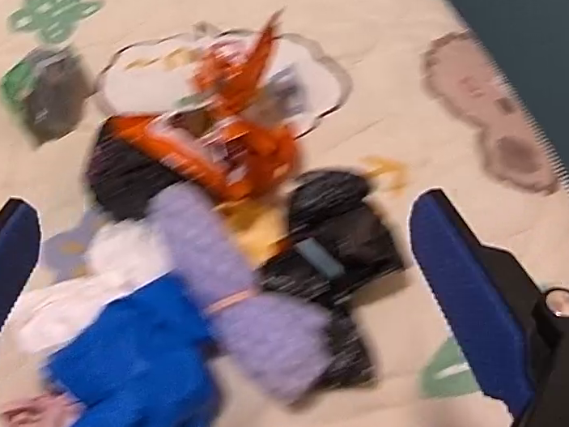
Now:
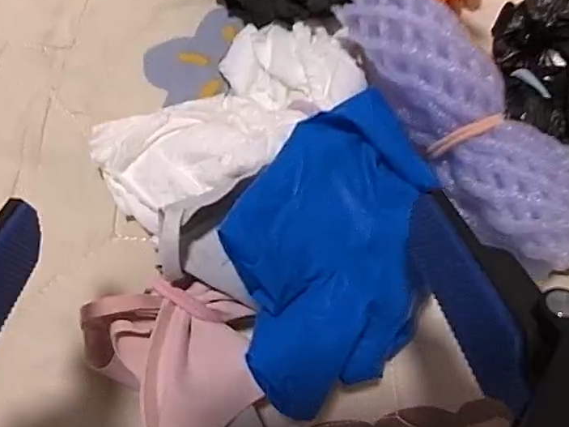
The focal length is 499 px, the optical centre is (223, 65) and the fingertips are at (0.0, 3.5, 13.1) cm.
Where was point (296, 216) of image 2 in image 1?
[95, 360]
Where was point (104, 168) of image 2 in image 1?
[13, 325]
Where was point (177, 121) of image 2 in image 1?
[54, 296]
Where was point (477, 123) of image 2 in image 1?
[232, 297]
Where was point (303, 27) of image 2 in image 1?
[140, 225]
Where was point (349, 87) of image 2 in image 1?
[162, 269]
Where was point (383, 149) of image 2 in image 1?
[163, 316]
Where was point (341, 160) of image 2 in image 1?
[128, 327]
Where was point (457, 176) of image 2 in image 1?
[220, 330]
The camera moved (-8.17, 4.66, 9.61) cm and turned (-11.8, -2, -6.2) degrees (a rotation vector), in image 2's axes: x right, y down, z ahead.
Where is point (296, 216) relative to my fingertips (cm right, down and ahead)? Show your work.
In image 1: (95, 360)
Lens distortion: too large to triangulate
Depth ≈ 12.0 cm
Right of the camera ≈ 1.8 cm
Down from the camera ≈ 3.8 cm
Offset = (right, down, depth) - fingertips = (1.8, 3.8, 12.0) - (0.0, 3.5, 13.1) = (1.8, 0.3, -1.1) cm
If I closed now, would that point be between the fingertips? yes
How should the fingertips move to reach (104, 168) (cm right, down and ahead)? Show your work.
In image 1: (13, 325)
Lens distortion: too large to triangulate
Depth ≈ 17.3 cm
Right of the camera ≈ -4.3 cm
Down from the camera ≈ 3.7 cm
Offset = (right, down, depth) - fingertips = (-4.3, 3.7, 17.3) - (0.0, 3.5, 13.1) = (-4.3, 0.2, 4.2) cm
If I closed now, would that point be between the fingertips? no
